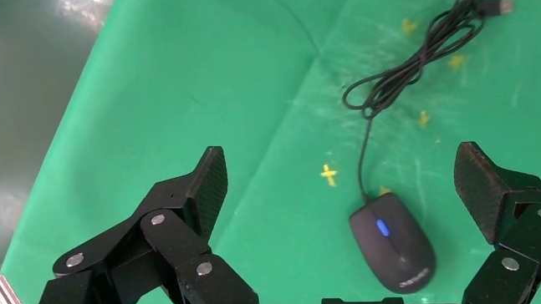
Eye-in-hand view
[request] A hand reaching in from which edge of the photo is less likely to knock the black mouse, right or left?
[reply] Left.
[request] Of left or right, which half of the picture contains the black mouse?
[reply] Right.
